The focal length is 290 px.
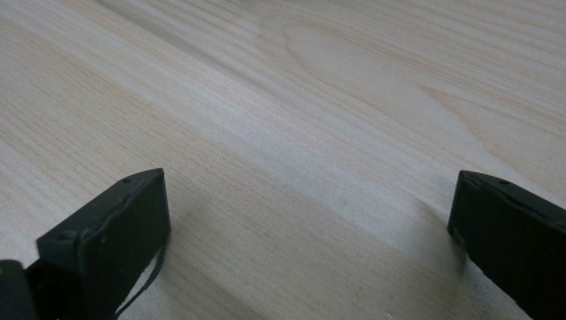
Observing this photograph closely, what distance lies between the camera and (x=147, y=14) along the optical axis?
0.147 meters

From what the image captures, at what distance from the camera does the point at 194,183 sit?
10.5 cm

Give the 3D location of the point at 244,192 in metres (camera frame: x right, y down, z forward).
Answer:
(-0.013, 0.012, 0.103)

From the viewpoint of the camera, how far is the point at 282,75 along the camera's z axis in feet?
0.422

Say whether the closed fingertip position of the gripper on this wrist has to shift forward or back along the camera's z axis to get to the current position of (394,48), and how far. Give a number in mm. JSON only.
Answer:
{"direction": "forward", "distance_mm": 25}

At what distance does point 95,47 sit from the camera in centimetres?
13.6

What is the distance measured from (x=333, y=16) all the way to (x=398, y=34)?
3.3 centimetres

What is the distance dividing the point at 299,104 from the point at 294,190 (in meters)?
0.038

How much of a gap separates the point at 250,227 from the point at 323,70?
0.077 metres

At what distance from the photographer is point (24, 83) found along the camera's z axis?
4.97 inches

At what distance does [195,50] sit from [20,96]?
7.6 centimetres

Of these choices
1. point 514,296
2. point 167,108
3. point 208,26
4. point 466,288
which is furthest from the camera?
point 208,26

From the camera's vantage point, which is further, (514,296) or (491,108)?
(491,108)

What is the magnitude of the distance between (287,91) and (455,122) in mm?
70

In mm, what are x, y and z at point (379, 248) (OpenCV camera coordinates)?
(32, 29, 95)

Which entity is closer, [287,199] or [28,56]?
[287,199]

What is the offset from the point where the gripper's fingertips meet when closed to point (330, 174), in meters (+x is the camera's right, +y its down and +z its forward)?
(0.009, -0.001, -0.006)

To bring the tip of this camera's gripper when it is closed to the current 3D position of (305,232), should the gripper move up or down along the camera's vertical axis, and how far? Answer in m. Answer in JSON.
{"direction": "down", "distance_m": 0.018}

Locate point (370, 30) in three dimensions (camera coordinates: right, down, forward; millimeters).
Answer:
(43, -64, 143)

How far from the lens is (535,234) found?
5.9cm

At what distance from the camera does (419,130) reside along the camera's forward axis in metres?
0.116

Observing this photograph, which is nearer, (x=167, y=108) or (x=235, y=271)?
(x=235, y=271)

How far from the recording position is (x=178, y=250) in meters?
0.094

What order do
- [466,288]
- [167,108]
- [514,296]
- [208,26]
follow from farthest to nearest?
[208,26], [167,108], [466,288], [514,296]

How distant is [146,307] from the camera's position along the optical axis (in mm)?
86

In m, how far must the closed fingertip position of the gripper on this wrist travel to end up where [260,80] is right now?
0.047

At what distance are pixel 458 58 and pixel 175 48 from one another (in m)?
0.132
